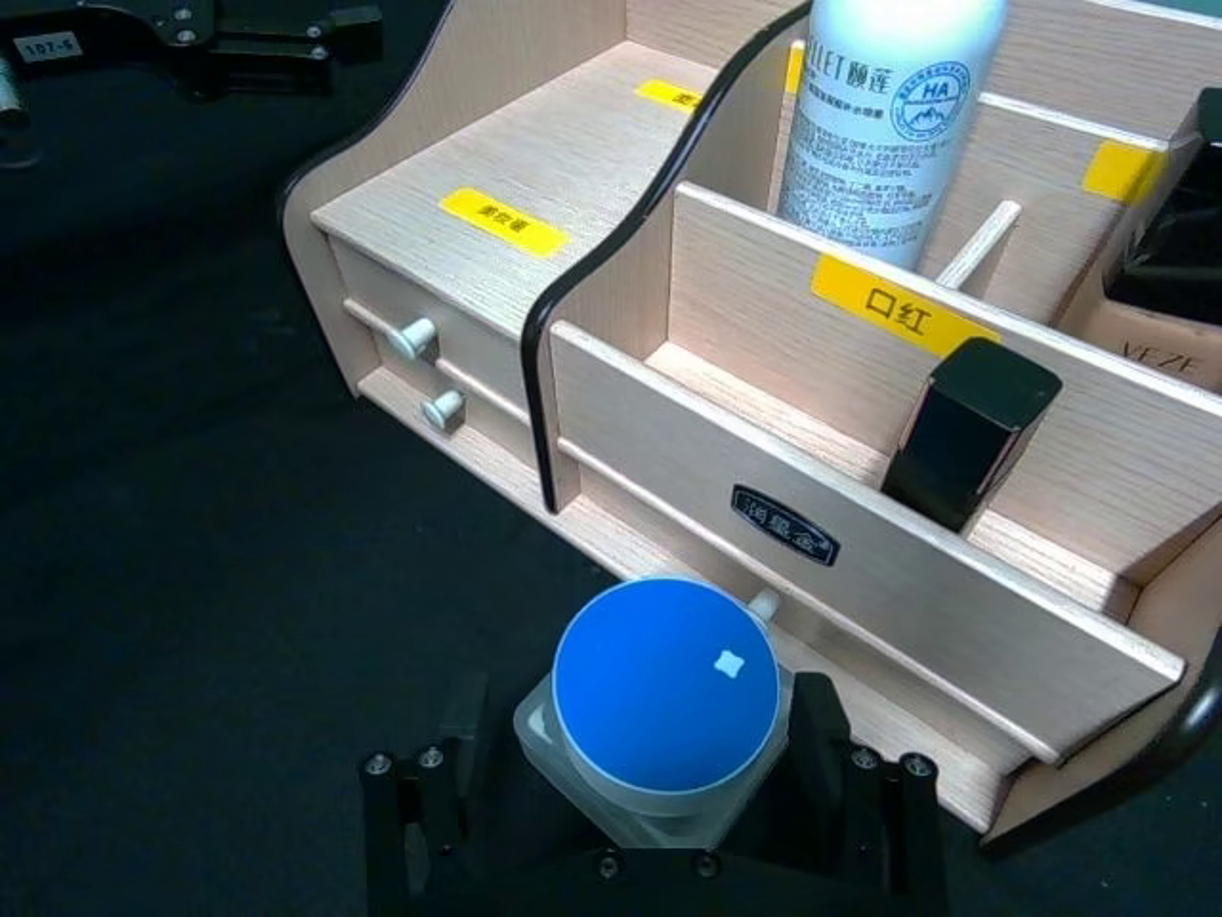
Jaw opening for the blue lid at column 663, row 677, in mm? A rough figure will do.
approximately 52mm
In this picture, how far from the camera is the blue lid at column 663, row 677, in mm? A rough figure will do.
approximately 176mm
